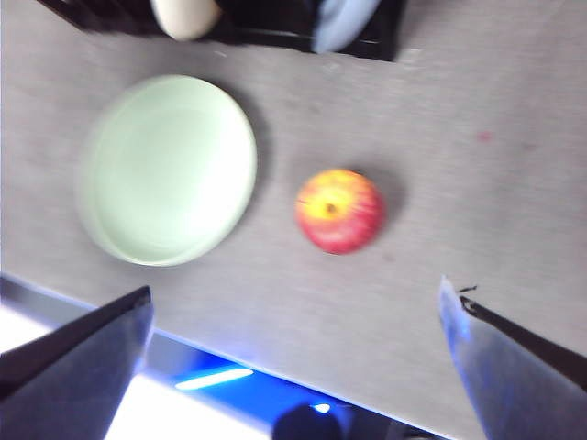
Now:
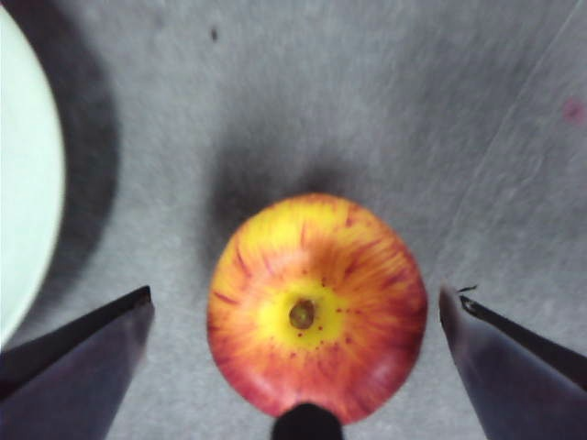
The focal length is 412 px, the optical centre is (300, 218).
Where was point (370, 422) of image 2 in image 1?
[375, 284]
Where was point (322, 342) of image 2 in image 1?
[337, 218]
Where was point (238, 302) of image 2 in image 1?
[309, 204]
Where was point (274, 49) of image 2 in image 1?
[339, 115]
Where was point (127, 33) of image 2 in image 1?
[279, 112]
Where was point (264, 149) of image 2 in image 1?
[332, 159]
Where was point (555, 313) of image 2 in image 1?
[473, 236]
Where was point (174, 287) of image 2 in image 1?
[291, 218]
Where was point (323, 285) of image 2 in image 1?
[338, 198]
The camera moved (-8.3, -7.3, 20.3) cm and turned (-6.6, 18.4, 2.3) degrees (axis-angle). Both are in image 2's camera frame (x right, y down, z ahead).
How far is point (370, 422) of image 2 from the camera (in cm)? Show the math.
Match in image 1: (375, 284)
Lens distortion: small
Corrected for the turn = (375, 284) rotated by (6.6, -18.4, -2.3) degrees = (243, 235)
Parallax in y = 235 − 422 = -187 px
Pixels from centre = 235 − 218 = 17 px
Depth = (focal length × move down − pixels from centre × move ahead) ÷ parallax = (412 × (-7.3) − 17 × 20.3) ÷ (-187) = (-3007.6 − 345.1) ÷ (-187) = -3352.7 ÷ (-187) = 17.9 cm
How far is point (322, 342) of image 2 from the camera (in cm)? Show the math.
Match in image 1: (337, 218)
Lens distortion: small
Corrected for the turn = (337, 218) rotated by (6.6, -18.4, -2.3) degrees = (202, 171)
Parallax in y = 171 − 342 = -171 px
Pixels from centre = 171 − 218 = -47 px
Depth = (focal length × move down − pixels from centre × move ahead) ÷ parallax = (412 × (-7.3) − (-47) × 20.3) ÷ (-171) = (-3007.6 − (-954.1)) ÷ (-171) = -2053.5 ÷ (-171) = 12.0 cm
